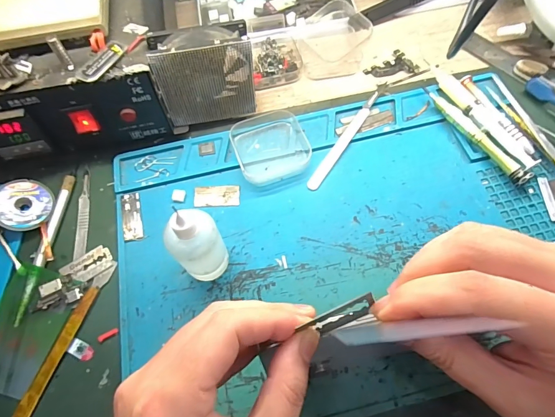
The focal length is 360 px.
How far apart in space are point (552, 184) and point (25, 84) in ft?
1.37

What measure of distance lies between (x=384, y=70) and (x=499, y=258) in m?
0.27

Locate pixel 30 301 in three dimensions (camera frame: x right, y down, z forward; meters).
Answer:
(-0.188, 0.071, 0.270)

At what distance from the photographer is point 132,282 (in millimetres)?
278

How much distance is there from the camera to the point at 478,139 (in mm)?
310

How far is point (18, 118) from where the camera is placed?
26.8 centimetres

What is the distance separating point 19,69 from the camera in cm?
25.3

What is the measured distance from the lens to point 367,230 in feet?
0.96

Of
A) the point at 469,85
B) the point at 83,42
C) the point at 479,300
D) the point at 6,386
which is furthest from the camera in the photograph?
the point at 469,85

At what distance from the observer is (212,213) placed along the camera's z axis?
0.30 metres

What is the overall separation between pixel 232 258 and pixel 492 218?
0.21 metres

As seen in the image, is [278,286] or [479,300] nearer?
[479,300]

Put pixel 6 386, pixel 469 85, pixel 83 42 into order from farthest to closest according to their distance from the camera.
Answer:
1. pixel 469 85
2. pixel 83 42
3. pixel 6 386

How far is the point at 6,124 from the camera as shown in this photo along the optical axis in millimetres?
270

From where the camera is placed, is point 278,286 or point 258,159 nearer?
point 278,286

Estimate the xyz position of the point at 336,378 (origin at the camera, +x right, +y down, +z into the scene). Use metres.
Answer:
(0.040, 0.115, 0.246)

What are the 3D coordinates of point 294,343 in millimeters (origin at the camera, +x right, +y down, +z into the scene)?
(8, 64, 170)

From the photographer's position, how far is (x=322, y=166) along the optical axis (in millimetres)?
315

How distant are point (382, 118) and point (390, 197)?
0.08 metres

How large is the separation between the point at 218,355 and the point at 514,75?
381 mm

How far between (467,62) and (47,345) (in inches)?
17.78

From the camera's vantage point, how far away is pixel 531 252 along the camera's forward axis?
6.04 inches
